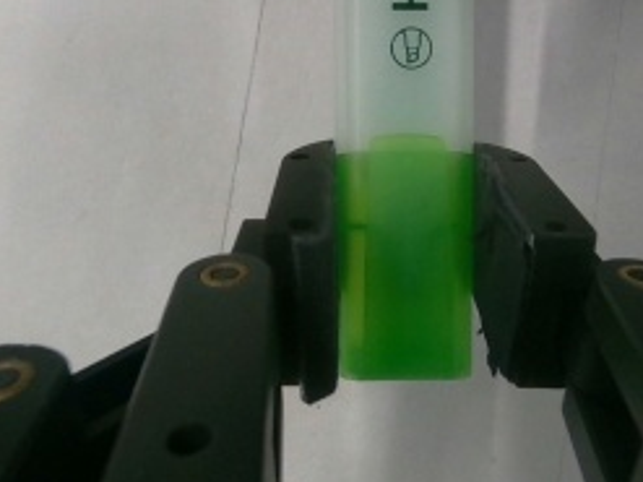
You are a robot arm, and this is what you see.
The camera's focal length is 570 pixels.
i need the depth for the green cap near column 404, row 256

Somewhere near 9.0 cm.

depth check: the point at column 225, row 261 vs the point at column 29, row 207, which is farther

Looks like the point at column 29, row 207.

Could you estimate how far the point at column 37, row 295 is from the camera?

The camera is 15.9 cm from the point at column 37, row 295.

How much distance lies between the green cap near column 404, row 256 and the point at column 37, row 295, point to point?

About 11.4 cm apart.

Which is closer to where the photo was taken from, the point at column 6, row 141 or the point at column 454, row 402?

It's the point at column 454, row 402.

